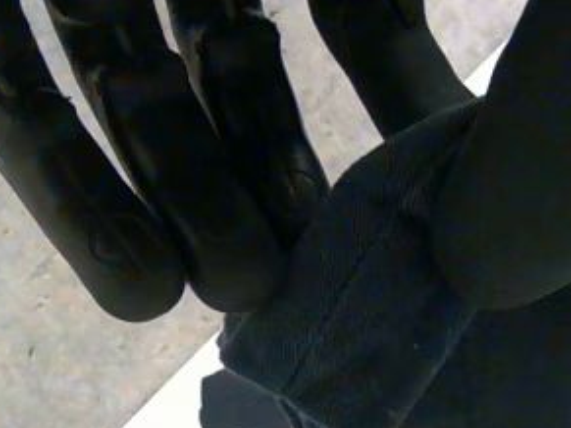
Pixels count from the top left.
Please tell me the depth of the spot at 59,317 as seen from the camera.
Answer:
63 cm.
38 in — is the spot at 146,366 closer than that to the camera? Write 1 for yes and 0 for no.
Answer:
1
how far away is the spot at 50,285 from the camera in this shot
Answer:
62 cm.
